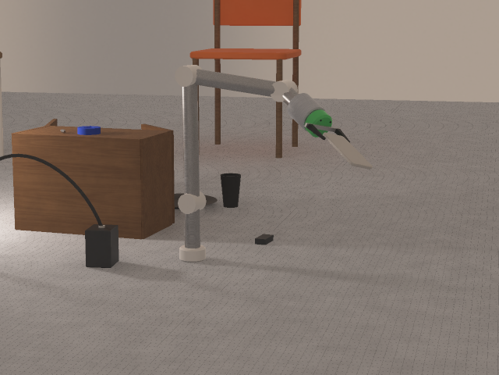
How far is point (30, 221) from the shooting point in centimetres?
317.8

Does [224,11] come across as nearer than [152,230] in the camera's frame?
No

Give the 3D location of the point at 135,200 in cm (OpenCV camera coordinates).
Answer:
(-32.9, 3.7, 305.8)

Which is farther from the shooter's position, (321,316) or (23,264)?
(23,264)

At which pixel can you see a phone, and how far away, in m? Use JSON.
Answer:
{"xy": [347, 151], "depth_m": 2.551}

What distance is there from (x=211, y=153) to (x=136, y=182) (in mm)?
1795

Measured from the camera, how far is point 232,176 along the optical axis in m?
3.584

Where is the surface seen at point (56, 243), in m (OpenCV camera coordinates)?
(-0.549, 0.158, 3.020)

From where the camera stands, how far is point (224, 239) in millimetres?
3073

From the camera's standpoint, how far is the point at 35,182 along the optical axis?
315.1 centimetres

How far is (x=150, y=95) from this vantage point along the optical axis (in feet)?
25.739

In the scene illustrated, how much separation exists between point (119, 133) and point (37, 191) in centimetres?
29.8

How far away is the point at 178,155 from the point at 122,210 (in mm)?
1692

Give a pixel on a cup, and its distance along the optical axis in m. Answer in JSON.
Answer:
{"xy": [230, 189], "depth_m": 3.531}

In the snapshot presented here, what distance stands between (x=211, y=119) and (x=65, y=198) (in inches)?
125.22

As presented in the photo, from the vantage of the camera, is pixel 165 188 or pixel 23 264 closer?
pixel 23 264

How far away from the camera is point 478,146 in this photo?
199.94 inches

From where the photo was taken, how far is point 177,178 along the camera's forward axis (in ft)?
13.583

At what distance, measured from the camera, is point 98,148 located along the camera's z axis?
120.79 inches
